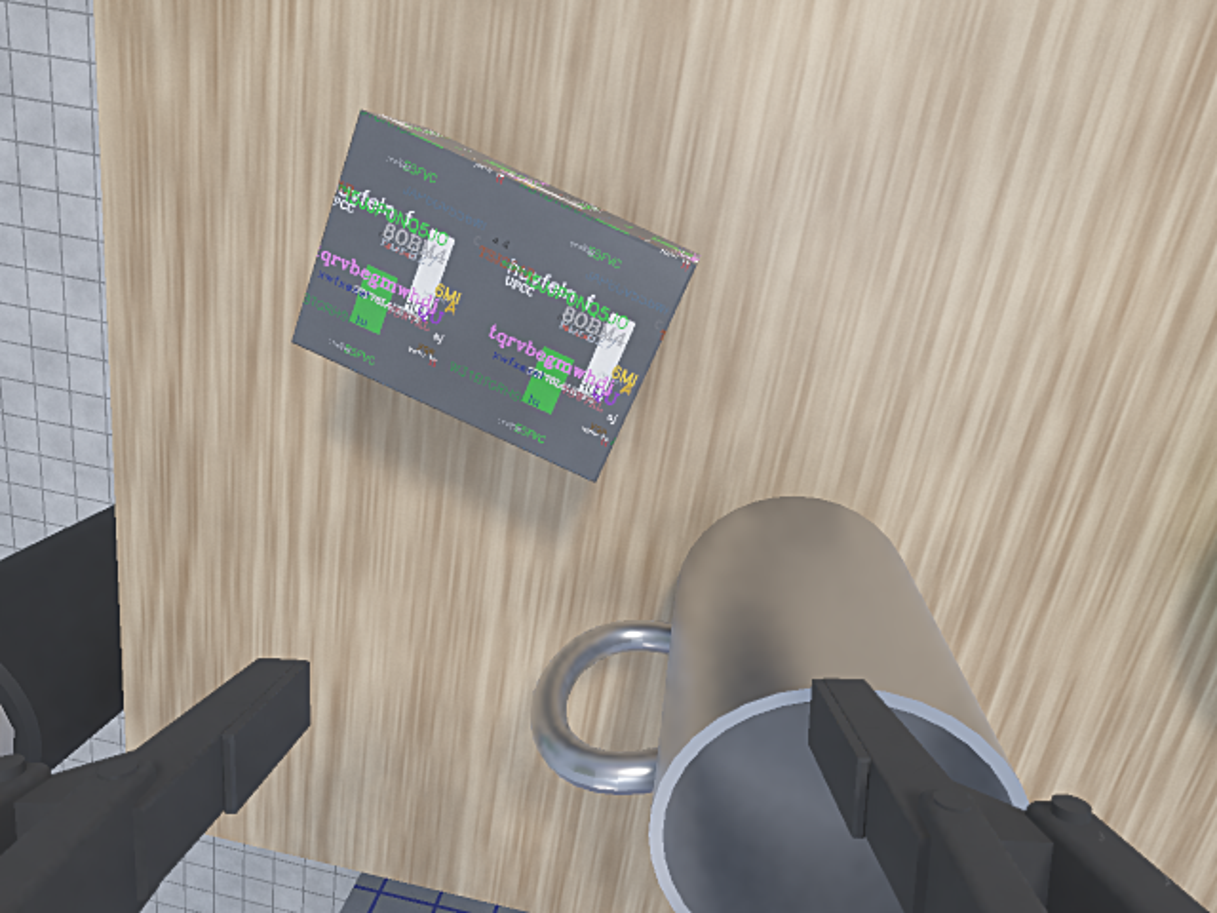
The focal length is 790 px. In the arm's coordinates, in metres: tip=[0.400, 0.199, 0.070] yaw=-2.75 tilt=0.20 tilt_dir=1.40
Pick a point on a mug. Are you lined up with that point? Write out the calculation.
Mug: pixel (752, 655)
Spot straight below the gripper: (630, 482)
Error right in the image ≈ 0.036 m
Error up in the image ≈ -0.006 m
Image right, in the arm's axes = (cos(yaw), sin(yaw)) = (cos(-2.75), sin(-2.75)) = (-0.924, -0.382)
Image up, in the arm's axes = (-sin(yaw), cos(yaw)) = (0.382, -0.924)
Move = error right × image right + error up × image up = 0.036 × (-0.924, -0.382) + (-0.006) × (0.382, -0.924) = (-0.036, -0.008) m
Goal = tip + move = (0.400, 0.199) + (-0.036, -0.008) = (0.364, 0.191) m
Length of the move = √((-0.036)² + (-0.008)²) = 0.037 m
Lined up (within 0.02 m)? 0.037 ≥ 0.02, so no
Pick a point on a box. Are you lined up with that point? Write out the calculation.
Box: pixel (489, 293)
Spot straight below the gripper: (630, 482)
Error right in the image ≈ -0.033 m
Error up in the image ≈ 0.066 m
Image right, in the arm's axes = (cos(yaw), sin(yaw)) = (cos(-2.75), sin(-2.75)) = (-0.924, -0.382)
Image up, in the arm's axes = (-sin(yaw), cos(yaw)) = (0.382, -0.924)
Move = error right × image right + error up × image up = -0.033 × (-0.924, -0.382) + 0.066 × (0.382, -0.924) = (0.056, -0.048) m
Goal = tip + move = (0.400, 0.199) + (0.056, -0.048) = (0.456, 0.151) m
Length of the move = √(0.056² + (-0.048)²) = 0.074 m
Lined up (within 0.02 m)? 0.074 ≥ 0.02, so no
